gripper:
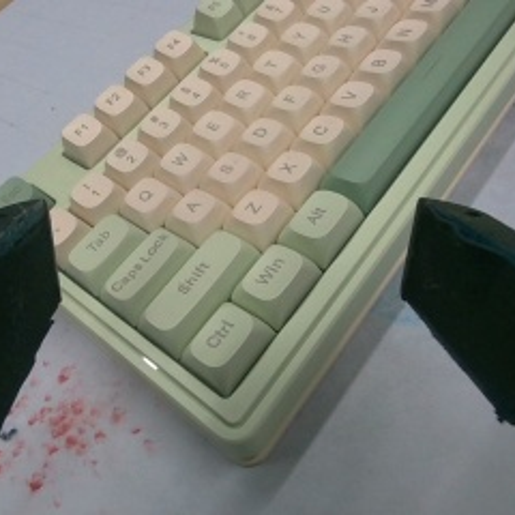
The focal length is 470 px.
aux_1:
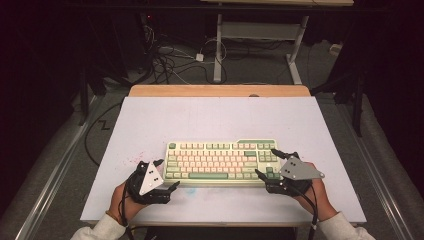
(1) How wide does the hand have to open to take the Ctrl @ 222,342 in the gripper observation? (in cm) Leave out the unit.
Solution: 2.2
